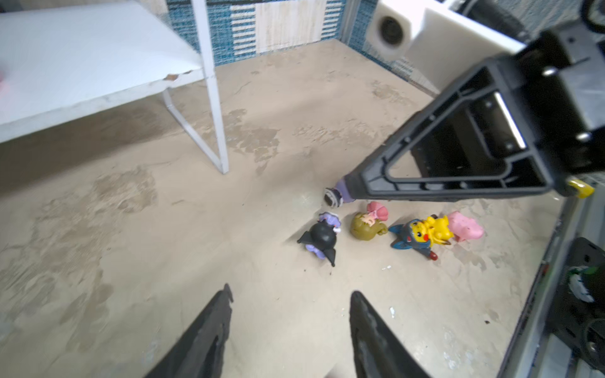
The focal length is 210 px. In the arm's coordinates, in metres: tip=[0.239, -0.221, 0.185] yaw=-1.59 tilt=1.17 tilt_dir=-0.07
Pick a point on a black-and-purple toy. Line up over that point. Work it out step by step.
Black-and-purple toy: pixel (319, 238)
Spot straight below the gripper: (271, 345)
Error right in the image ~ 0.054 m
Error up in the image ~ 0.100 m
Image right, in the arm's axes = (cos(yaw), sin(yaw)) = (cos(-1.59), sin(-1.59)) = (-0.019, -1.000)
Image up, in the arm's axes = (-sin(yaw), cos(yaw)) = (1.000, -0.019)
Move = error right * image right + error up * image up = 0.054 * (-0.019, -1.000) + 0.100 * (1.000, -0.019) = (0.099, -0.056) m
Target = tip + move = (0.239, -0.221) + (0.099, -0.056) = (0.338, -0.277) m
Length of the move = sqrt(0.099**2 + (-0.056)**2) = 0.114 m
Lined up to begin with (within 0.02 m)? 0.114 >= 0.02, so no
